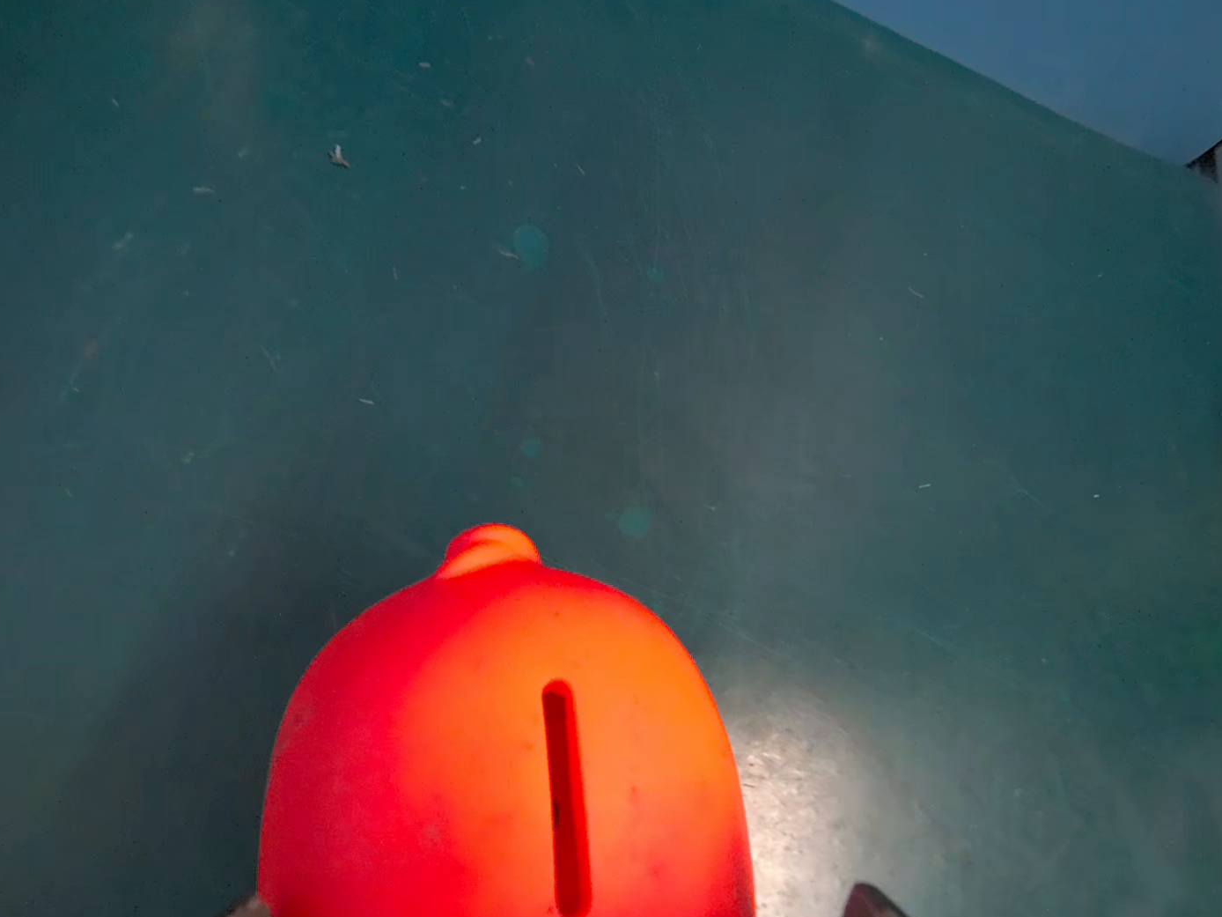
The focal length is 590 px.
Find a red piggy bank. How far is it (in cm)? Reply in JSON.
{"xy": [506, 861], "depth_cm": 8.5}
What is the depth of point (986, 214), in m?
0.280
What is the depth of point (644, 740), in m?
0.097
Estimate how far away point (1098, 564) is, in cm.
23.3
